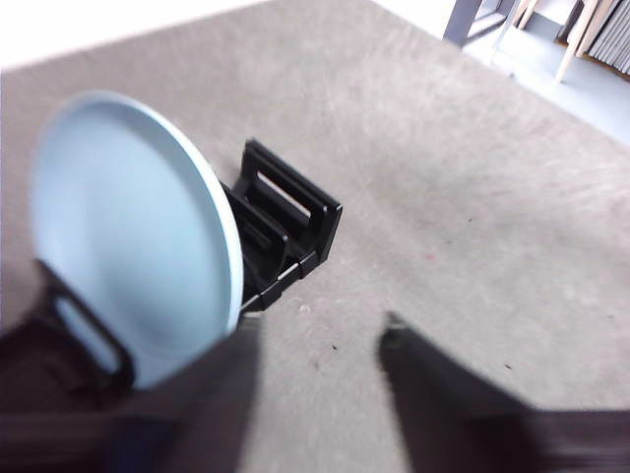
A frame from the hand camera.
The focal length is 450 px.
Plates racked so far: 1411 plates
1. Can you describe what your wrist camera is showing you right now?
A light blue plate stands on edge in a black rack on a worn, grey-brown surface. Dark, blurry gripper fingers reach in from the bottom of the view. Past the surface's edge, at the top right, there are some pale legs and a bit of floor.
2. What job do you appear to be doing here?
Handling a plate at a dish rack
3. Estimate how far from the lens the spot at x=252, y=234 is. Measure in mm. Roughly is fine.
433
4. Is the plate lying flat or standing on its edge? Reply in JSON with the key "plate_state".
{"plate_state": "standing on its edge"}
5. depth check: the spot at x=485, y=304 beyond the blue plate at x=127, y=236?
Yes
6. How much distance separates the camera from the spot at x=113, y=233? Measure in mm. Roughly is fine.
327
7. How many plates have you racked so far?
I have racked 1411 plates so far.
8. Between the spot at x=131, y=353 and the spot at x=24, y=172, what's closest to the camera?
spot at x=131, y=353
